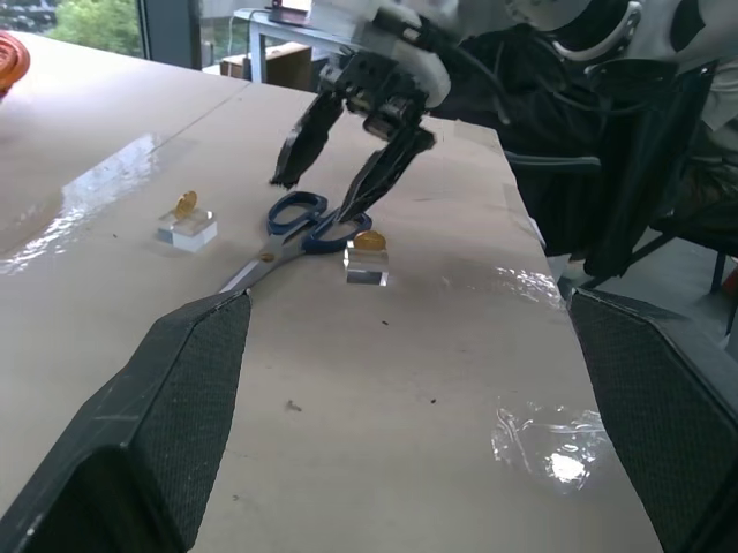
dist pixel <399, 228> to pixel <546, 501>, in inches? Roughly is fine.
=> 9
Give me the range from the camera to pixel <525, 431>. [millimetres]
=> 232
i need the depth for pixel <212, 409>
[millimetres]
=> 78
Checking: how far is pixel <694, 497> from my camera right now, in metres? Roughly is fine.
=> 0.06
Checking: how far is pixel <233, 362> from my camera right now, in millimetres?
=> 89
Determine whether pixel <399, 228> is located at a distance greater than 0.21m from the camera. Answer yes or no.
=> yes
